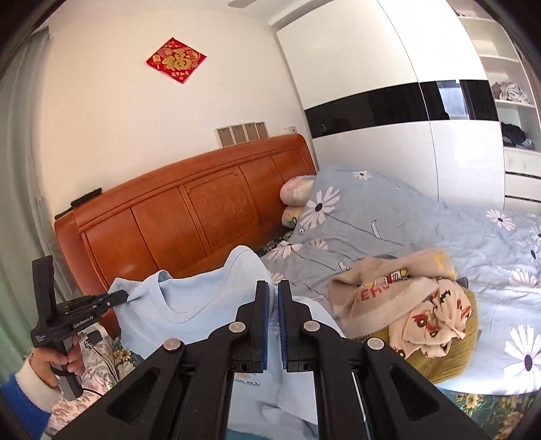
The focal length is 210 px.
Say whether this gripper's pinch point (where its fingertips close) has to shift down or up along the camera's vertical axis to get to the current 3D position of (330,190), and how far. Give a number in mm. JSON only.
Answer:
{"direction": "up", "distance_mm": 250}

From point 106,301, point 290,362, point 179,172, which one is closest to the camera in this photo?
point 290,362

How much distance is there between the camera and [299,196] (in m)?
1.153

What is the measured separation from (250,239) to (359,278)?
0.706 m

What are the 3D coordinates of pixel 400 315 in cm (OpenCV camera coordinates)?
(28.4, 17.9, 36.2)

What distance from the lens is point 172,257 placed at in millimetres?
921

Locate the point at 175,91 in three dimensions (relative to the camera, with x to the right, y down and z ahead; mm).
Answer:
(-601, -908, 1010)

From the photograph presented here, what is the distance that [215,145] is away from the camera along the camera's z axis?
1.228 m

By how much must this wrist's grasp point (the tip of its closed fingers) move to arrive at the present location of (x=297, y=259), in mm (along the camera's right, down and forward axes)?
(117, 76, 752)

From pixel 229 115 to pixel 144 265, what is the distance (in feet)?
3.586

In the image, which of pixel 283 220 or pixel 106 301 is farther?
pixel 283 220

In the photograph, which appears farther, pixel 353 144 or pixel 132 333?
pixel 353 144

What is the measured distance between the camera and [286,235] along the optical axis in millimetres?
1300

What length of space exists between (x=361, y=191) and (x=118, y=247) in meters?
1.173

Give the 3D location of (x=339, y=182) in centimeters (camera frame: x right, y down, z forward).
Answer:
(35.8, -25.8, 99.3)

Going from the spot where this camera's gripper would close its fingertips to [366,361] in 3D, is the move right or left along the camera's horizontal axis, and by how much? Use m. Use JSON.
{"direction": "right", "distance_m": 0.034}

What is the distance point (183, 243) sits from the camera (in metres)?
0.958

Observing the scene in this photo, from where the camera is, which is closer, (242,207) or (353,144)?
(242,207)

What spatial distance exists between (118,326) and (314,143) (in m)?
1.955

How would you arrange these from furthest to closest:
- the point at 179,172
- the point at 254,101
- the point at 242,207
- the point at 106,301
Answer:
1. the point at 254,101
2. the point at 242,207
3. the point at 179,172
4. the point at 106,301

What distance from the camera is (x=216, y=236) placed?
1.066 metres

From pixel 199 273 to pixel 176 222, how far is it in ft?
0.927

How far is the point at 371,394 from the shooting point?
0.047 m

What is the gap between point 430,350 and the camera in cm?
26.4

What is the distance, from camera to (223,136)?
4.090 feet

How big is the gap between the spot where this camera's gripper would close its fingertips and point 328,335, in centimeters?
6.2

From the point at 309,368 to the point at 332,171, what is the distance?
1113 mm
